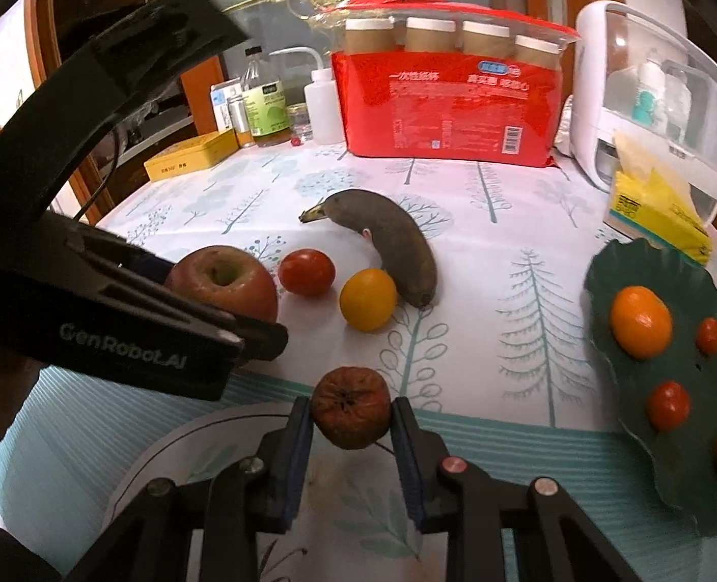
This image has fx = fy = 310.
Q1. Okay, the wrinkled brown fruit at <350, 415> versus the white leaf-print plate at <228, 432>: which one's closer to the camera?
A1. The wrinkled brown fruit

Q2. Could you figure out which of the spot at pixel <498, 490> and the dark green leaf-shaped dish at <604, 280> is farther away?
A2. The dark green leaf-shaped dish at <604, 280>

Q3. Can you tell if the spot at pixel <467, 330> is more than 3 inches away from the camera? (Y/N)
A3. Y

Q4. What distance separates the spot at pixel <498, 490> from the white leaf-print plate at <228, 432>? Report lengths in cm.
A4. 12.9 centimeters

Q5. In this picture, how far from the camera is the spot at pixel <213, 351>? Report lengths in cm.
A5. 7.6 centimeters

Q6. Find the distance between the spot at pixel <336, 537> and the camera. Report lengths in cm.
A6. 9.8 centimeters

